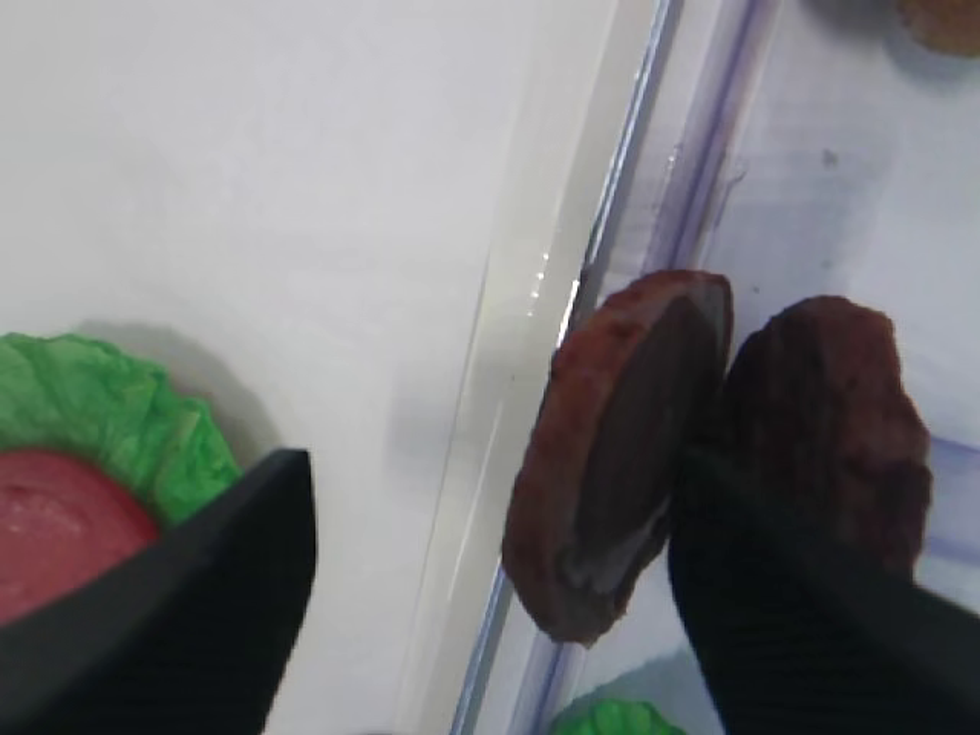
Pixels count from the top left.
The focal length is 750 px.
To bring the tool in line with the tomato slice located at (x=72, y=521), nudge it left.
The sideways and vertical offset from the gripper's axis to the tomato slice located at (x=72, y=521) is 11cm to the left and 5cm down.
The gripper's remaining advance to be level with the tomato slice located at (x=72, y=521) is 6cm.
